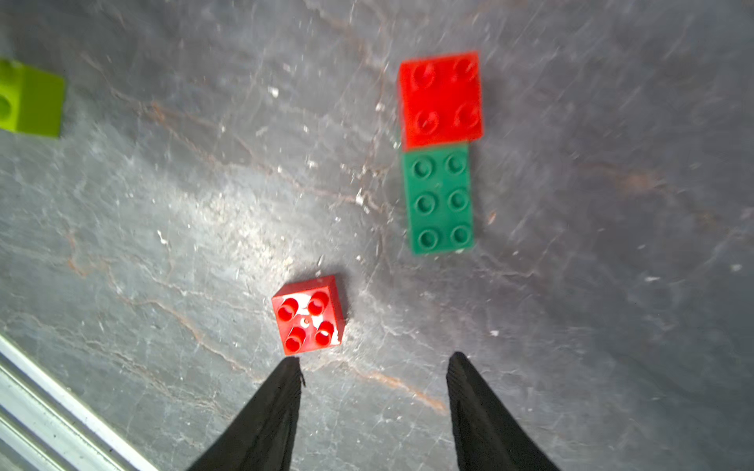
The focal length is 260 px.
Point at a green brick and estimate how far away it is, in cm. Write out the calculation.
Location: (436, 169)
Endpoints: (406, 202), (471, 197)
Apparent size = √((471 − 406)² + (202 − 197)²) = 65 px
Physical size ≈ 3.1 cm
Distance = focal length × physical size ÷ apparent size = 260 × 3.1 ÷ 65 = 12.4 cm
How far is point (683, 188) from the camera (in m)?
0.147
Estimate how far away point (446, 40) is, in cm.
14.0
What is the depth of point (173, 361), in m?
0.166
